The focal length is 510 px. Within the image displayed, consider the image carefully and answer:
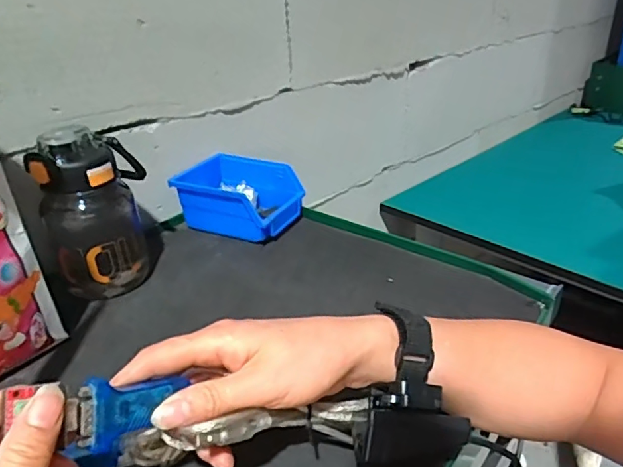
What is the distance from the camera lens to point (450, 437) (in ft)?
1.02

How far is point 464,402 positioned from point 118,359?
0.31m

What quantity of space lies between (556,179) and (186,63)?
2.695 feet

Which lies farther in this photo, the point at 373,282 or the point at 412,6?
the point at 412,6

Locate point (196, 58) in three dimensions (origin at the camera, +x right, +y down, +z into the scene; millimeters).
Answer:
(-149, -228, 674)

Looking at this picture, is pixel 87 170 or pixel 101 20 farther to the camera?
pixel 101 20

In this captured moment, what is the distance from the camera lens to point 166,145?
673mm

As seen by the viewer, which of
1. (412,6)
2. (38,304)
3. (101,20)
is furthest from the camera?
(412,6)

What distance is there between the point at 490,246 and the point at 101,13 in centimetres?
67.0

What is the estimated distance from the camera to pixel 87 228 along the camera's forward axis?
51.1cm

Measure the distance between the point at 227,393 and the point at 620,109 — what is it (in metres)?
1.48

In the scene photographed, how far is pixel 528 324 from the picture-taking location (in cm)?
38.2

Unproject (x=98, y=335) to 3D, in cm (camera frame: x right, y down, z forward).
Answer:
(-20.1, 9.7, 49.8)

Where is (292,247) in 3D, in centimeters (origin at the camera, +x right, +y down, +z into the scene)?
(-2.3, 1.8, 62.8)

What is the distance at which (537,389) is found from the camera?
34.4 centimetres

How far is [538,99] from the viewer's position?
4.371ft

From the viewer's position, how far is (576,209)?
961mm

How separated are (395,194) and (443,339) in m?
0.72

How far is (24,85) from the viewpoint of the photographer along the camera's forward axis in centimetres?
55.1

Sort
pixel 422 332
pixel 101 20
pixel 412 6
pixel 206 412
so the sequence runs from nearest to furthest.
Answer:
pixel 206 412 → pixel 422 332 → pixel 101 20 → pixel 412 6

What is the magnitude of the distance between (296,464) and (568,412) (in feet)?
0.64

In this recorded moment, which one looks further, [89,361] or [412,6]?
[412,6]

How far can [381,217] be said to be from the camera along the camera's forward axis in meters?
1.03
